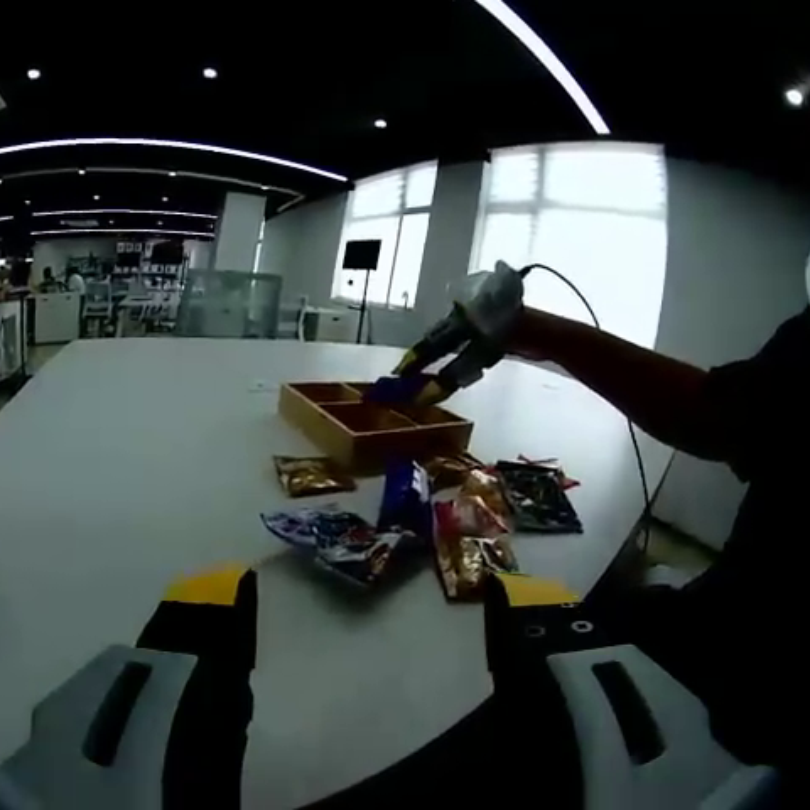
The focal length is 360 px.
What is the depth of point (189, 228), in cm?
497.8
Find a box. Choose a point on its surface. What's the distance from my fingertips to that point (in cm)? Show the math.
Where the fingertips would meet: at (359, 547), depth ≈ 12.4 cm
Box: at (373, 439), depth ≈ 38.3 cm
Ahead = object depth - fingertip depth = 38.3 - 12.4 = 25.9 cm
Right of the fingertips ≈ 1.1 cm
Down from the fingertips ≈ -1.9 cm
Distance = √(ahead² + right² + down²) = √(25.9² + 1.1² + (-1.9)²) = 26.0 cm
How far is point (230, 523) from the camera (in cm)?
25.9
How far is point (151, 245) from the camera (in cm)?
477.7
